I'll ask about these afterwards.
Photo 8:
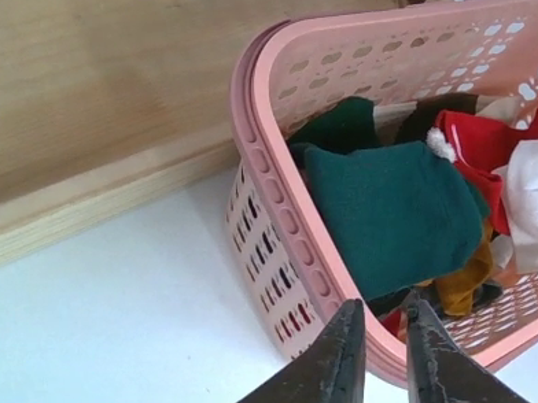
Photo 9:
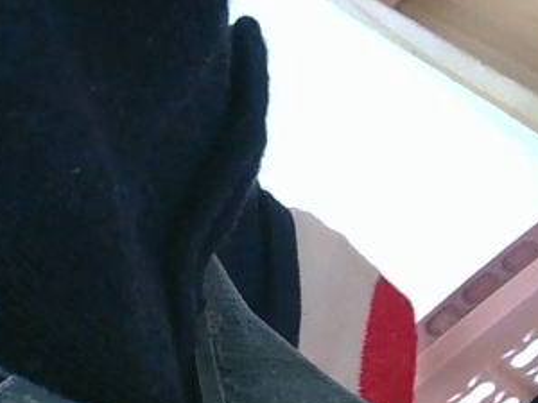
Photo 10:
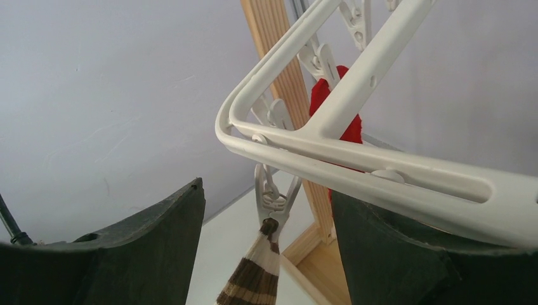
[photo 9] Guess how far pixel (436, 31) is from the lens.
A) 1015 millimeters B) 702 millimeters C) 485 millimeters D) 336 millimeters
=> C
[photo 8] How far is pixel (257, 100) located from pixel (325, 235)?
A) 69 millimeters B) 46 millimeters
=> A
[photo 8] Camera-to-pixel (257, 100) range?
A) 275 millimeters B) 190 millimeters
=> A
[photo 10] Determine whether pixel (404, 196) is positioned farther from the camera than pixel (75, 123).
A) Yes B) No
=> B
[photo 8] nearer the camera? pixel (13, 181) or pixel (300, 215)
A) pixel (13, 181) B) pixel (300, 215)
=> B
